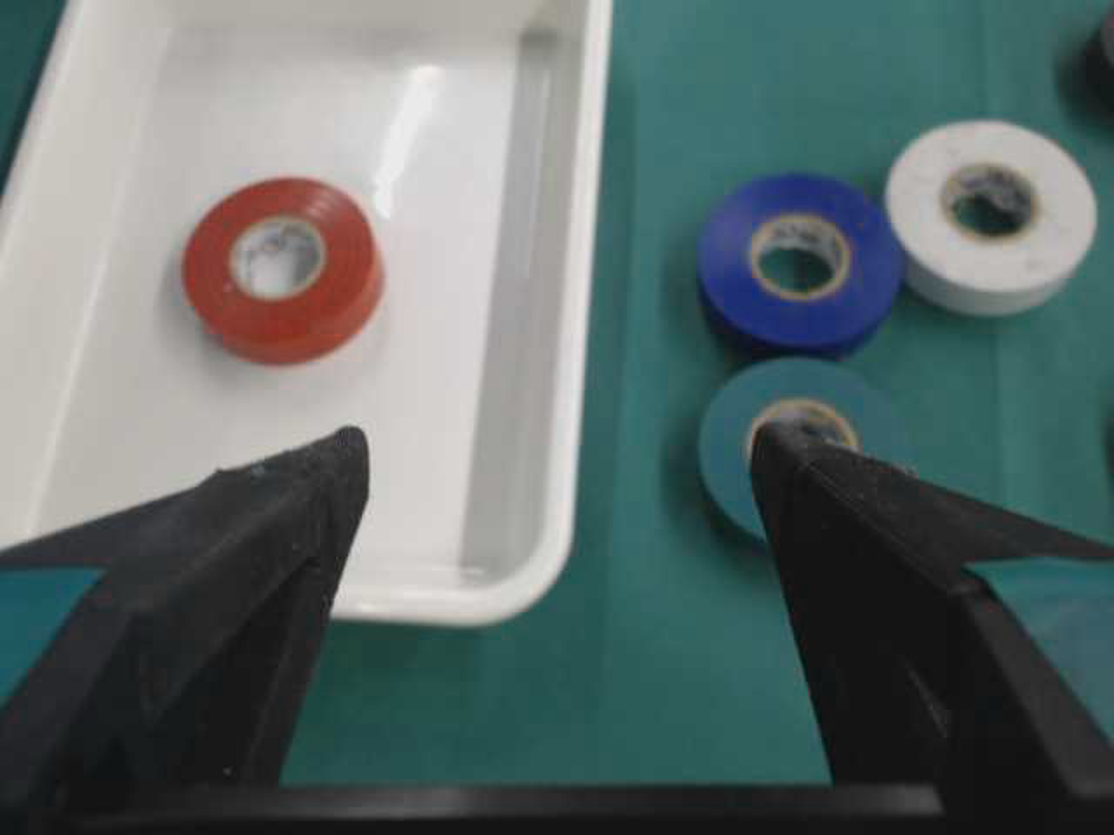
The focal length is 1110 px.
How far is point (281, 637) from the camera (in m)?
0.13
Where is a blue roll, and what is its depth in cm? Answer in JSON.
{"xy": [818, 216], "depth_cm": 42.2}
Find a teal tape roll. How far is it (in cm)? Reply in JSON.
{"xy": [818, 395], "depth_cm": 39.3}
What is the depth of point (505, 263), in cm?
44.3
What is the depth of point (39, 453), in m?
0.42
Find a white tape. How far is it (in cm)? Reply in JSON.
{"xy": [977, 273], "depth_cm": 40.7}
